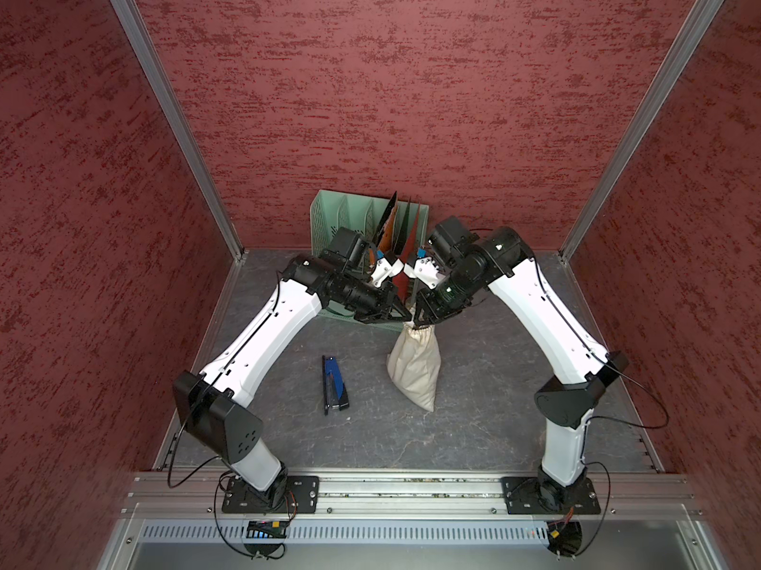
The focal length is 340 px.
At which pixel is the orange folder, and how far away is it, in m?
(388, 228), 0.868 m
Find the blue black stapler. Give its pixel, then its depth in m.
(335, 396), 0.872 m
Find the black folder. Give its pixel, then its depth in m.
(376, 234), 0.842 m
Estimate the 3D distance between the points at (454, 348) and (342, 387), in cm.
33.5
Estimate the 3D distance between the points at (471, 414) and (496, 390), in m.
0.102
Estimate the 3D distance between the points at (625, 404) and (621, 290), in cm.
31.5
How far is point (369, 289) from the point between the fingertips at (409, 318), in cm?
12.1
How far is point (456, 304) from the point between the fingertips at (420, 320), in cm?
12.2
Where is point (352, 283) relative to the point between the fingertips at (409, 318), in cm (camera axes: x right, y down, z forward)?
-10.7, -7.3, -9.0
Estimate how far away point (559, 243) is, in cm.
124.8
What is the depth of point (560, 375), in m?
0.493
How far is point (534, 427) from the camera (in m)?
0.855
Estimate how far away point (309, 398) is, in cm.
89.3
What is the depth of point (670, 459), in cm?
82.3
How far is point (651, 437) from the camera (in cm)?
88.2
